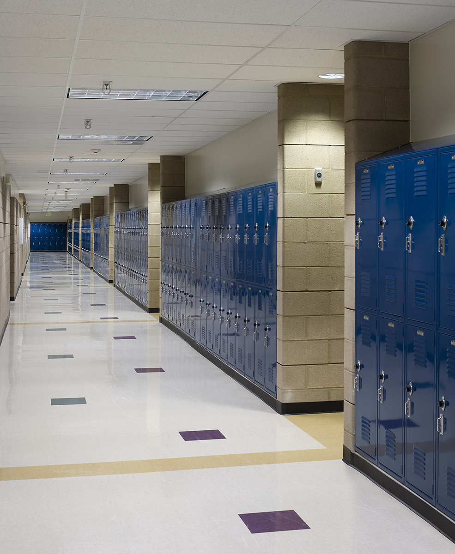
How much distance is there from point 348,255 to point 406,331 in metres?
0.82

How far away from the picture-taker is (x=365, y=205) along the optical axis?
12.1 ft

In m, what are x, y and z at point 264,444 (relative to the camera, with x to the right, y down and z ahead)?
(0.25, 1.14, 4.27)

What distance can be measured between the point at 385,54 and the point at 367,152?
2.01 ft

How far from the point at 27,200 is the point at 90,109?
1861 cm

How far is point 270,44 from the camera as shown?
12.6 feet

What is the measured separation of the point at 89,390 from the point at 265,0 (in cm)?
377

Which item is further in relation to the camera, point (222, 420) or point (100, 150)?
point (100, 150)

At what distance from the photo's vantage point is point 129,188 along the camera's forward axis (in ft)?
50.1

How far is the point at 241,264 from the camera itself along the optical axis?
5965mm

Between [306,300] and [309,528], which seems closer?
[309,528]

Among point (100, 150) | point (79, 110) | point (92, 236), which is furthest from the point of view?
point (92, 236)

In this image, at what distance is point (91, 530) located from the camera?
294cm

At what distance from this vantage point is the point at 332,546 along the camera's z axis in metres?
2.83

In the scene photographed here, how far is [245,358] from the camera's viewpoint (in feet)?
19.5

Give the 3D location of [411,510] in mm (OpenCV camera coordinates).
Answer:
(938, 1191, 3201)

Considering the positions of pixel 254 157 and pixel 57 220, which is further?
pixel 57 220

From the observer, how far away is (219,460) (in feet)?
12.9

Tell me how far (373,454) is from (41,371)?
3891 millimetres

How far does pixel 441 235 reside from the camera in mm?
2914

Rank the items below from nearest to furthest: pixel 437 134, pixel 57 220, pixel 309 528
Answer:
pixel 309 528, pixel 437 134, pixel 57 220

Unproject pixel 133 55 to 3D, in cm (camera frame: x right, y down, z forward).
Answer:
(-61, -144, 408)

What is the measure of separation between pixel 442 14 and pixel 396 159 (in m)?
0.79
